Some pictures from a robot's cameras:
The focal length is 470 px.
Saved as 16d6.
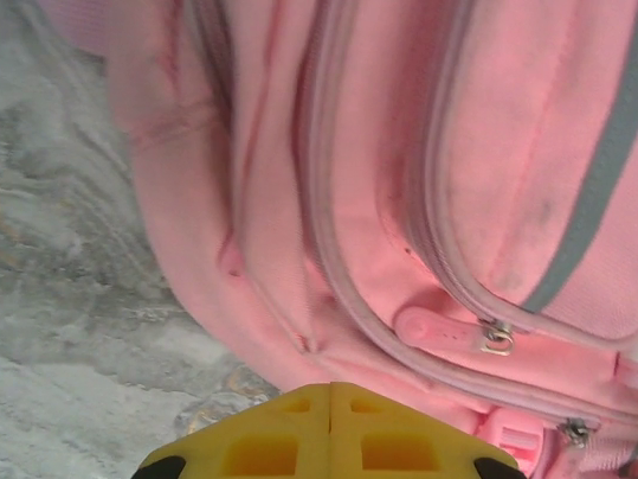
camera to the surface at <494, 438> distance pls 19 cm
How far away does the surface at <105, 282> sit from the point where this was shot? 19 cm
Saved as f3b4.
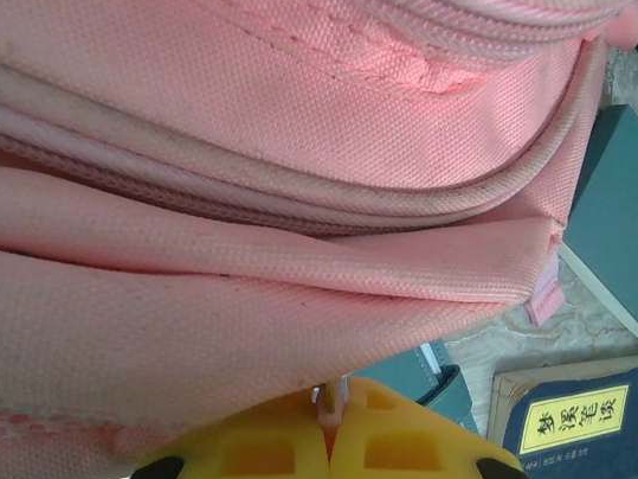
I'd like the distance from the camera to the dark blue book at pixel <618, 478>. 30 cm
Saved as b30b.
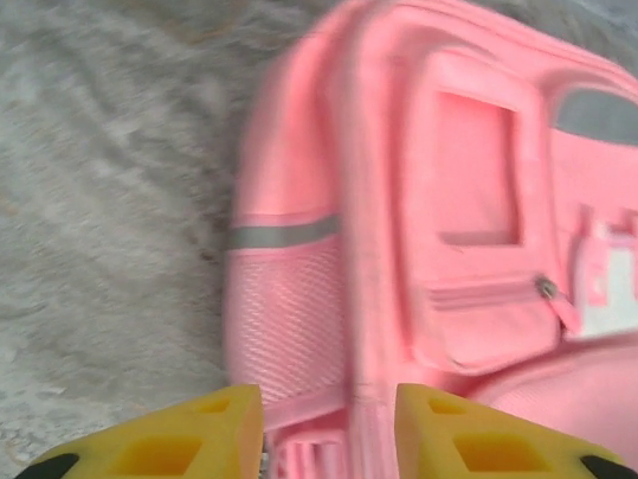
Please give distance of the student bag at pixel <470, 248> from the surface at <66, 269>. 20 cm
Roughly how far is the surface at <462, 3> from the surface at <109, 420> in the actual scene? 28 cm
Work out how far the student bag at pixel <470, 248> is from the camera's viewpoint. 23 cm
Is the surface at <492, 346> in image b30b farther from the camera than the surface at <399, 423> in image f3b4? yes
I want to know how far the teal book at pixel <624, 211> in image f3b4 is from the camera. 26 cm
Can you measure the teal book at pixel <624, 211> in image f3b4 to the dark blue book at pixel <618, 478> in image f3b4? 17 cm
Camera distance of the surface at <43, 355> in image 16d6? 18 cm
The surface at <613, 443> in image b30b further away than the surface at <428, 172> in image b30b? yes
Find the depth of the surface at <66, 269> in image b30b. 22 cm
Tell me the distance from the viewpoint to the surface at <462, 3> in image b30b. 25 cm
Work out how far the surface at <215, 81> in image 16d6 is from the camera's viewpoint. 15 cm
